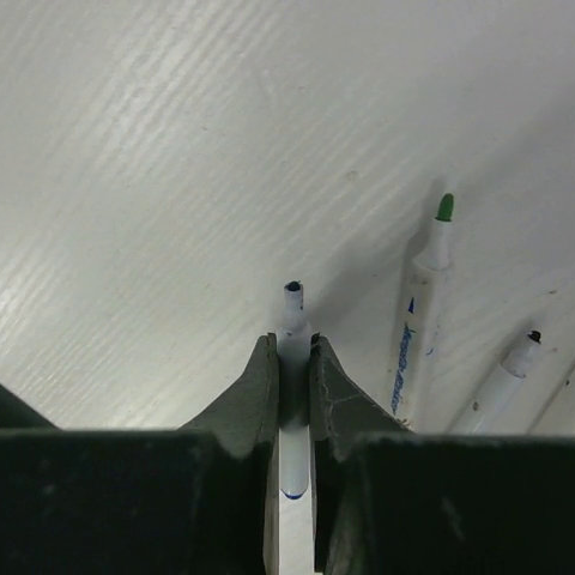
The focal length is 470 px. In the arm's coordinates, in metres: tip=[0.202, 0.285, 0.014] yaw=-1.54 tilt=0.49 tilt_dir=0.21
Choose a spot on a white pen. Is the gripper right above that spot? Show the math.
White pen: pixel (501, 383)
Spot straight below the gripper: (299, 333)
Offset right in the image ≈ 0.066 m
Offset up in the image ≈ -0.012 m
Image right, in the arm's axes = (cos(yaw), sin(yaw)) = (cos(-1.54), sin(-1.54)) = (0.031, -1.000)
Image up, in the arm's axes = (-sin(yaw), cos(yaw)) = (1.000, 0.031)
Move = offset right × image right + offset up × image up = 0.066 × (0.031, -1.000) + (-0.012) × (1.000, 0.031) = (-0.010, -0.066) m
Goal = tip + move = (0.202, 0.285) + (-0.010, -0.066) = (0.192, 0.219) m
Distance to move = √((-0.010)² + (-0.066)²) = 0.067 m
Lined up (within 0.02 m)? 0.067 ≥ 0.02, so no
